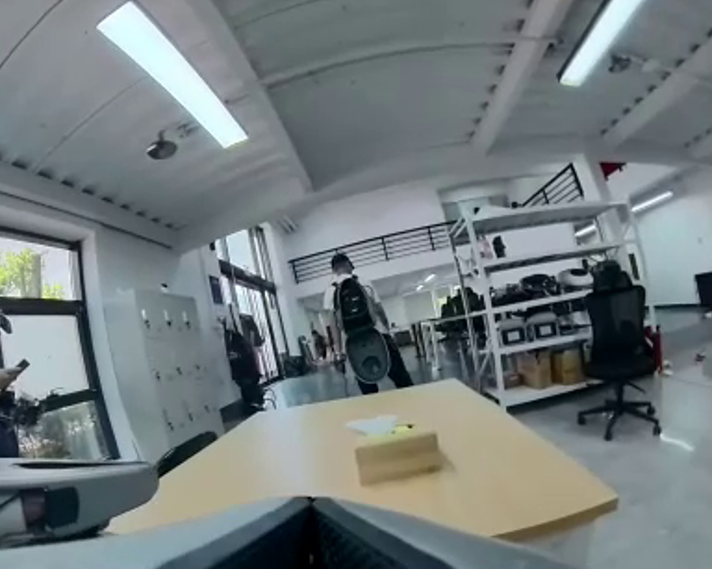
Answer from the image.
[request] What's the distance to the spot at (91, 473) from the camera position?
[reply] 8.4 cm
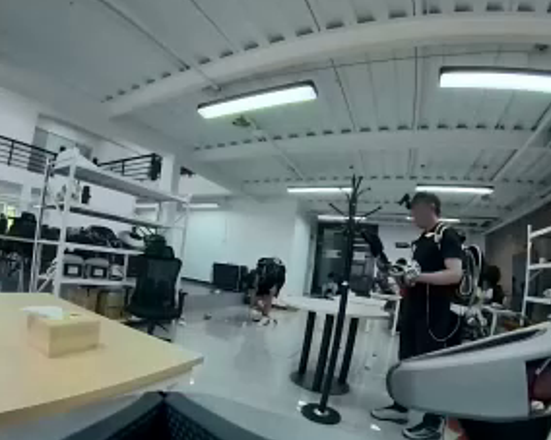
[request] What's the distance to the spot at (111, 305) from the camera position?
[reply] 266.9 cm
